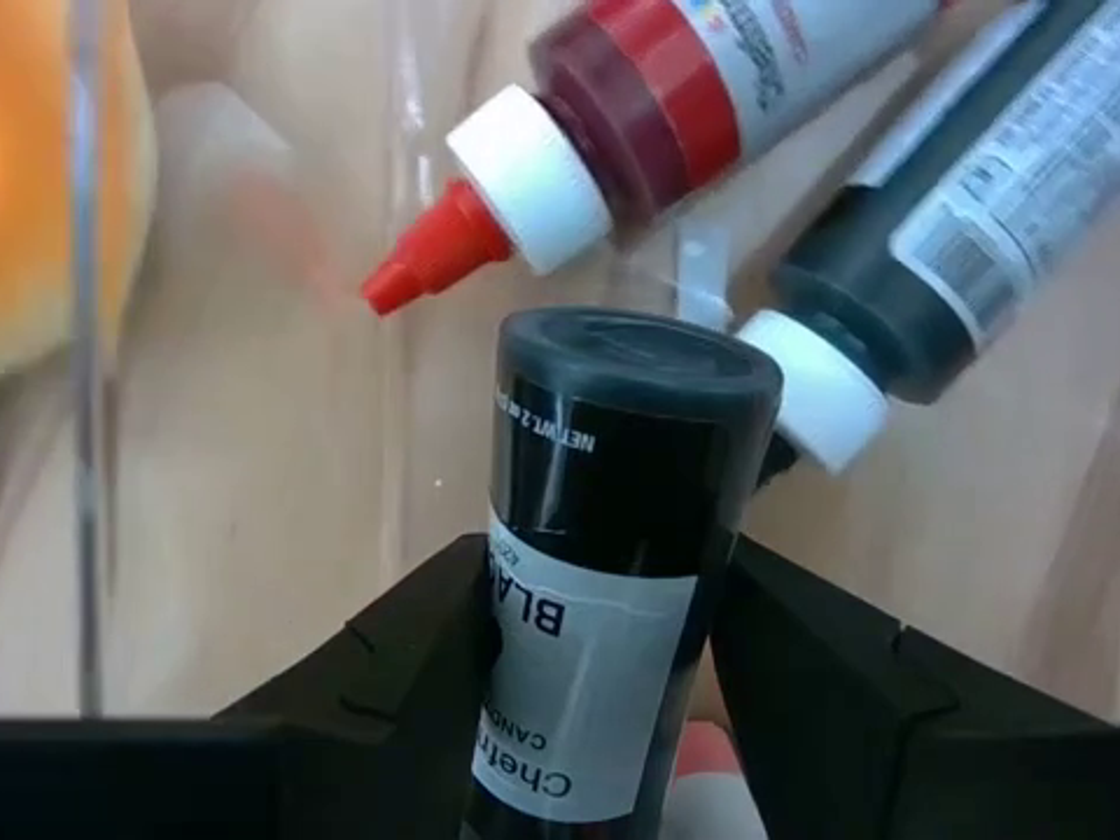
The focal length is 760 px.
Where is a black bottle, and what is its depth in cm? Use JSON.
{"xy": [624, 444], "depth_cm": 6.9}
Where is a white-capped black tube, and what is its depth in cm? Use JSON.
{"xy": [995, 190], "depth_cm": 10.3}
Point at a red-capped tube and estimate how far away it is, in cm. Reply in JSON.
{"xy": [668, 94], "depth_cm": 10.1}
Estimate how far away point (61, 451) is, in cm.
13.9
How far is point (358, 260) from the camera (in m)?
0.139
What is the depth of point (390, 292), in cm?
11.8
